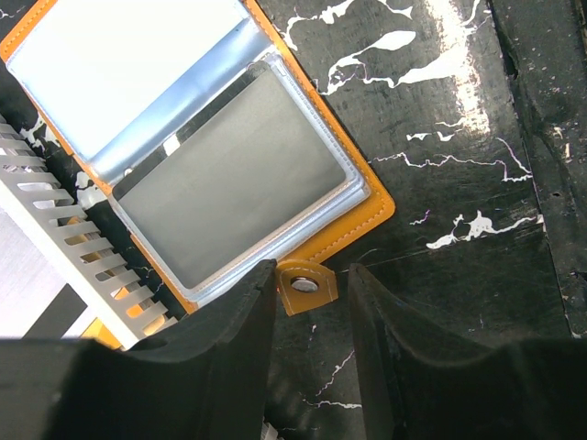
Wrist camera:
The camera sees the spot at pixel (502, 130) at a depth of 0.14 m.
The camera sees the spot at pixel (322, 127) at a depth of 0.15 m.
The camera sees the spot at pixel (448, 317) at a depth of 0.16 m.
